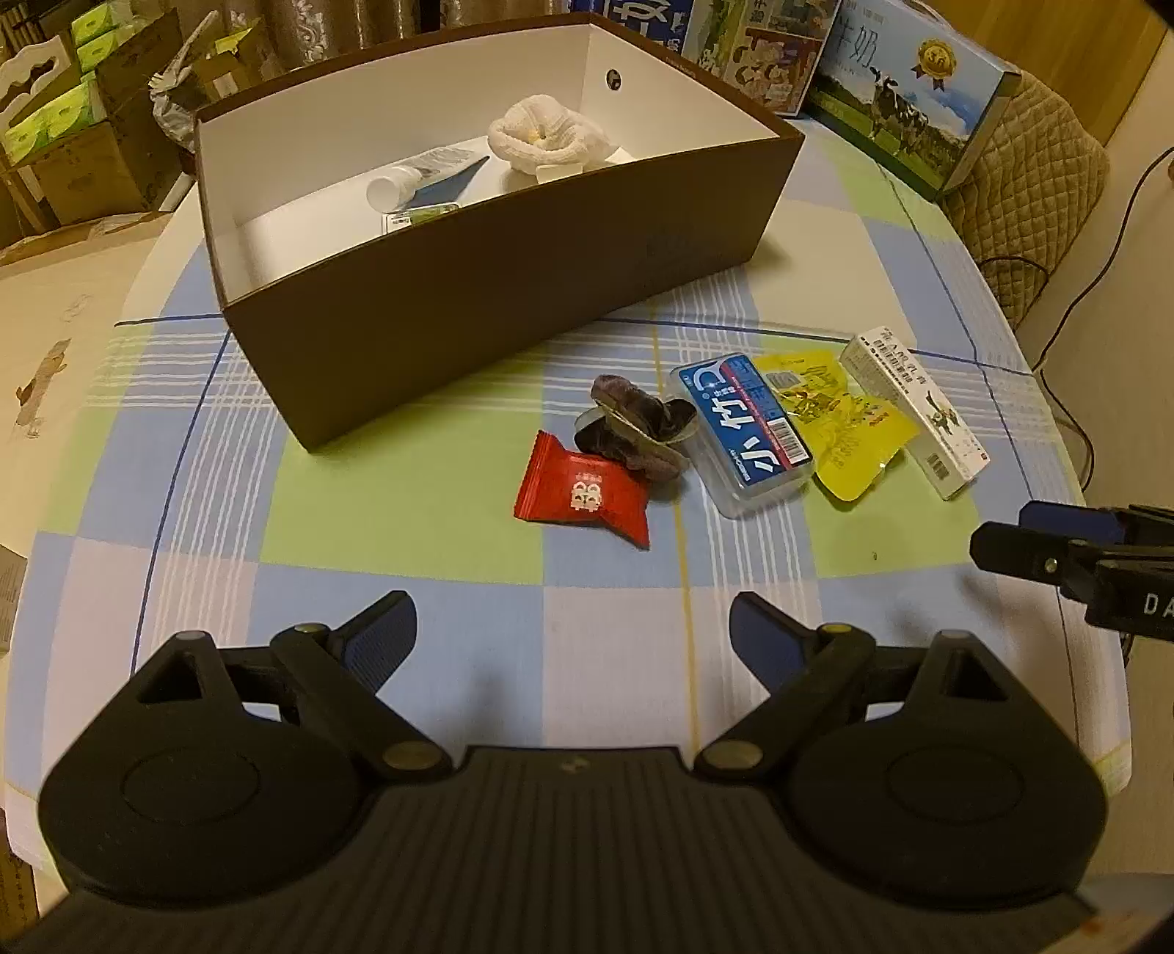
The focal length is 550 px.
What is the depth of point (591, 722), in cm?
22.7
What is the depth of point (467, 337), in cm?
28.1
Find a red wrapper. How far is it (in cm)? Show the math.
Position in the image: (564, 488)
Opposite edges: (525, 474), (646, 502)
Size in the image = sqrt((646 - 525)**2 + (502 - 474)**2) = 124 px
Actual size ~ 6.2 cm
Depth = focal length * actual size / size in the image = 550 * 6.2 / 124 = 27.5 cm
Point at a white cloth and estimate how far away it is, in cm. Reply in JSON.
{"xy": [536, 133], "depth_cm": 35.3}
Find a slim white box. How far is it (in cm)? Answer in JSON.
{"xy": [882, 365], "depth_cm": 31.9}
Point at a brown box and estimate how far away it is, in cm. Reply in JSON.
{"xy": [348, 319], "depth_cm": 21.9}
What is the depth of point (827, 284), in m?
0.384
